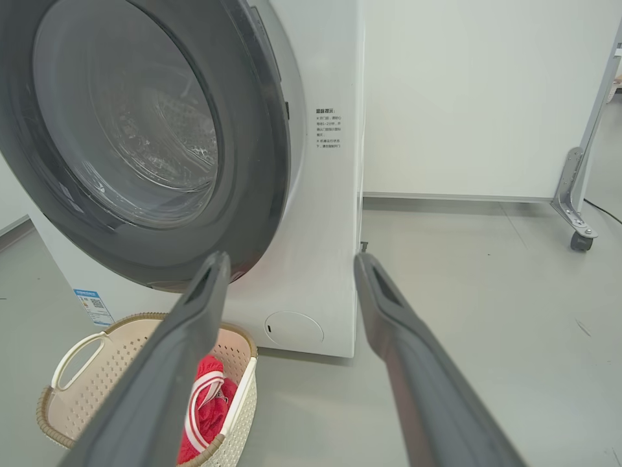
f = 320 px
the clothes seen at (208, 402) vs the washing machine door seen at (260, 162) nearer: The washing machine door
the basket seen at (124, 350) depth from viewpoint: 49.6 centimeters
point (560, 348)/point (138, 338) closer to camera: Point (138, 338)
nearest pick (point (20, 434), point (34, 107)): Point (34, 107)
how much farther point (509, 318) is than point (137, 122): 25.3 centimeters
distance from camera to point (244, 312): 52.3 centimeters
